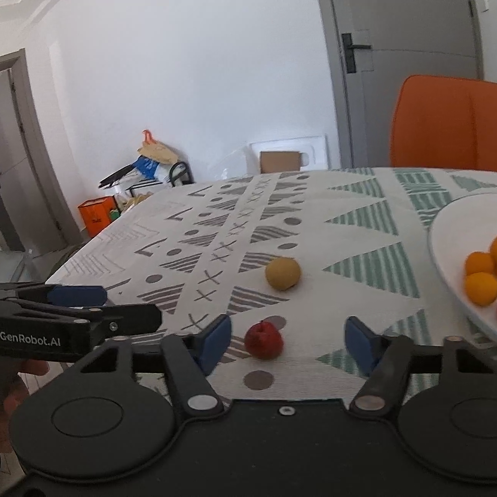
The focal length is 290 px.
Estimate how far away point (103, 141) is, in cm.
177.8
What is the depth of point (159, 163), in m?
1.629
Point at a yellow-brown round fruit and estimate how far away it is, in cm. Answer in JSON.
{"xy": [283, 272], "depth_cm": 21.7}
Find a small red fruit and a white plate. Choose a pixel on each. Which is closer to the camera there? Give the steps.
Small red fruit: at (263, 339), depth ≈ 16.8 cm
White plate: at (451, 214), depth ≈ 21.5 cm
Depths: 16.8 < 21.5
Closer: small red fruit
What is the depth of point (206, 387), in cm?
6.2
